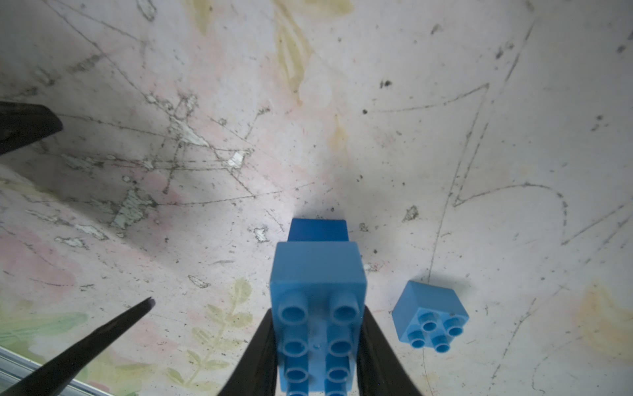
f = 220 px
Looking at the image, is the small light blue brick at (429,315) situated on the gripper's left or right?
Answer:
Relative to my fingers, the small light blue brick at (429,315) is on my right.
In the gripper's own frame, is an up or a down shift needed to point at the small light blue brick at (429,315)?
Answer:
To aim directly at the small light blue brick at (429,315), the end effector must shift, in its own frame, down.
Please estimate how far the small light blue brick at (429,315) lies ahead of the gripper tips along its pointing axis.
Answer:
Ignoring sideways offset, the small light blue brick at (429,315) is ahead of the fingertips along the gripper's axis by 26 mm.
